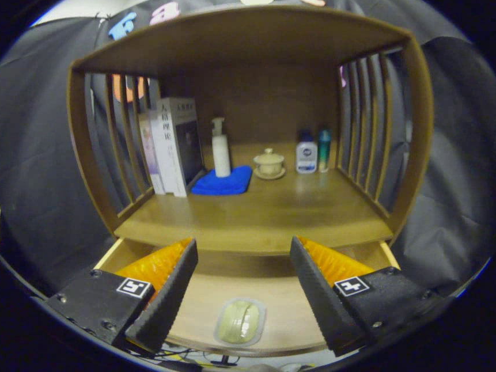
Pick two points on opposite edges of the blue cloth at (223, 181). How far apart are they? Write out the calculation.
Physical size ≈ 14.5 cm
Edges: (194, 185), (250, 178)
Size in the image = √((250 − 194)² + (185 − 178)²) = 56 px
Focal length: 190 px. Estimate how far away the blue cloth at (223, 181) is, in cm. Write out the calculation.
Distance from the camera = focal length × physical size / size in the image = 190 × 14.5 / 56 = 49.2 cm
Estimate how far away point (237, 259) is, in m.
0.372
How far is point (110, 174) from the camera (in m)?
0.999
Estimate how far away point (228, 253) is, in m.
0.266
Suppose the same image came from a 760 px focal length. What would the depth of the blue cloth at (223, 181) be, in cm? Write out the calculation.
Distance from the camera = focal length × physical size / size in the image = 760 × 14.5 / 56 = 196.8 cm
